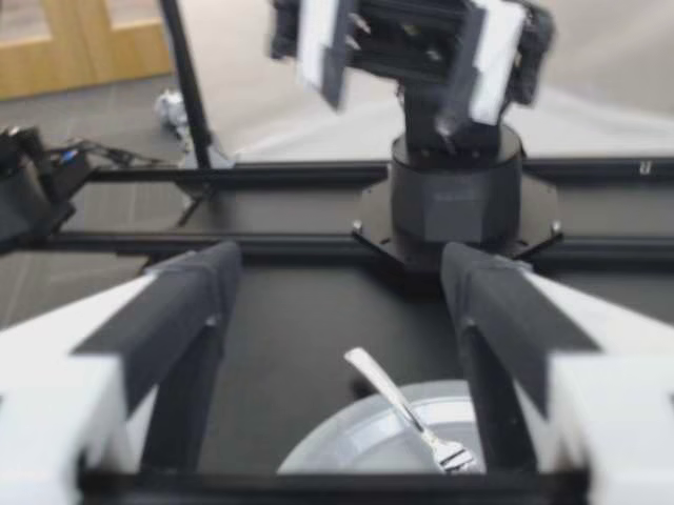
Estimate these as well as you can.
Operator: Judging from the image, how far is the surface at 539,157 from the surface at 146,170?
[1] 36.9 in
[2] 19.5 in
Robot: 2
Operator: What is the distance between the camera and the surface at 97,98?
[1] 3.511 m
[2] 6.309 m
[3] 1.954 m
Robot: 1
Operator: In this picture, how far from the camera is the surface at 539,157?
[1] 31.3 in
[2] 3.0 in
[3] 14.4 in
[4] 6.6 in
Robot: 1
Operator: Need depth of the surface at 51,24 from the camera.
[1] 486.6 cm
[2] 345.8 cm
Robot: 2
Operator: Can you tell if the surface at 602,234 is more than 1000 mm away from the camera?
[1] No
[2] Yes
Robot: 1
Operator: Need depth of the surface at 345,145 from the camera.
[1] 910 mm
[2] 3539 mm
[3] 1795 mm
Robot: 1
